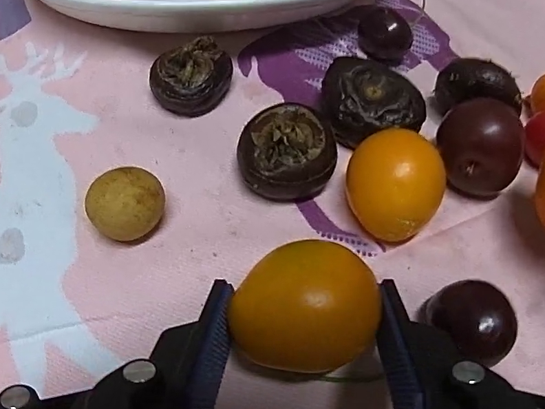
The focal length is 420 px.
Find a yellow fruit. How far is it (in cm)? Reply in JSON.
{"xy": [305, 305], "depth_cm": 9.8}
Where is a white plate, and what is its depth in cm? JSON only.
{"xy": [89, 1], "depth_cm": 15.6}
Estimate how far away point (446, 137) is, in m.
0.157
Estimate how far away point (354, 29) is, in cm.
23.0
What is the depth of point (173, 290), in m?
0.128
